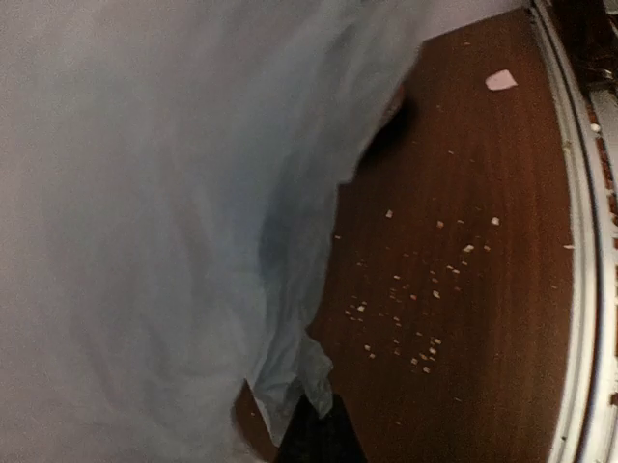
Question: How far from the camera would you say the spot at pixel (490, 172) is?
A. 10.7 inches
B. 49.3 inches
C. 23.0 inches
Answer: A

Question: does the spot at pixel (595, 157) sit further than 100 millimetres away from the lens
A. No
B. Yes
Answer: B

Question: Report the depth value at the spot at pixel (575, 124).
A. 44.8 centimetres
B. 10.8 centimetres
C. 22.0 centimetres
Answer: C

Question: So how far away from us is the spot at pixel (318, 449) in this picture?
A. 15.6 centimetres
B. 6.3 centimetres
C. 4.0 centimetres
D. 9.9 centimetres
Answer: B

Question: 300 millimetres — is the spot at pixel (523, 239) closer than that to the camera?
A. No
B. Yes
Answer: B

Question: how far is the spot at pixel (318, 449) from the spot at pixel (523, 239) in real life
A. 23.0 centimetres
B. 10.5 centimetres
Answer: A

